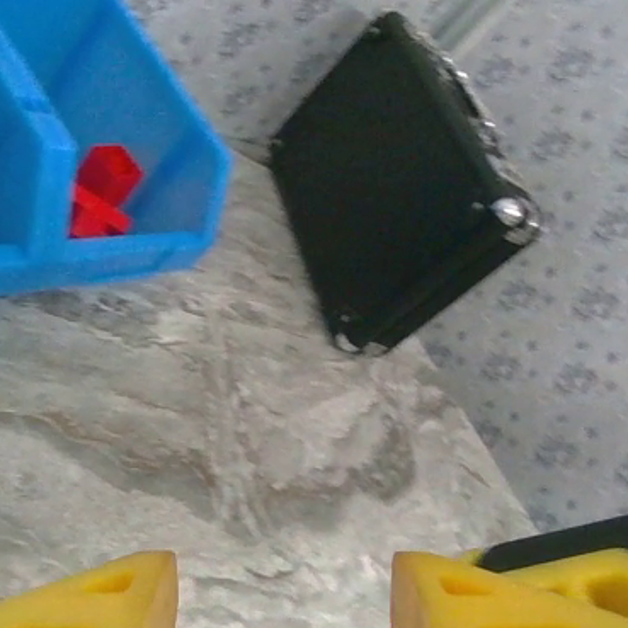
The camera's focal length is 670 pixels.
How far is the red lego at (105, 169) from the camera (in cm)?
48.5
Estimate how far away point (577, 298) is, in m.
0.729
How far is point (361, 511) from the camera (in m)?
0.533
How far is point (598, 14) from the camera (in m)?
0.701
